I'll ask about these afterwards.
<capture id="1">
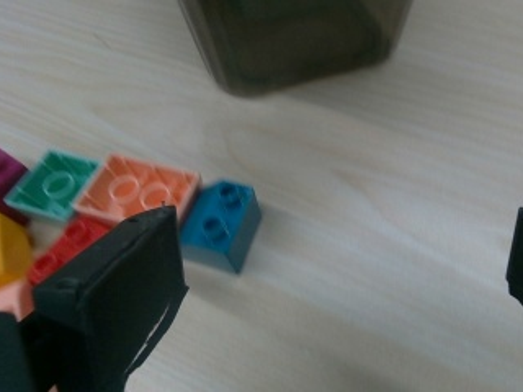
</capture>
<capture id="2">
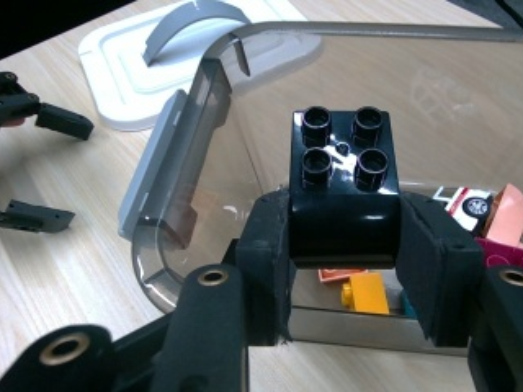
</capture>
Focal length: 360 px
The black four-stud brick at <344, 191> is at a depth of 10 centimetres.
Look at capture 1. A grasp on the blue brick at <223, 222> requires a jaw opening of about 3 centimetres.
